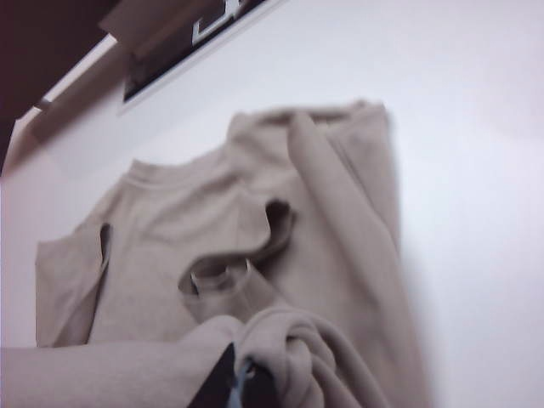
Prompt: Report the depth value at the point at (169,194). I need it in meters.
Response: approximately 0.382 metres

Prompt: In this photo, does the point at (514,105) lie less than 0.1 metres from the point the shot was taken from?
Response: no

Prompt: Depth order question: does the point at (293,263) come after the point at (181,30) going away from the camera?
Response: no

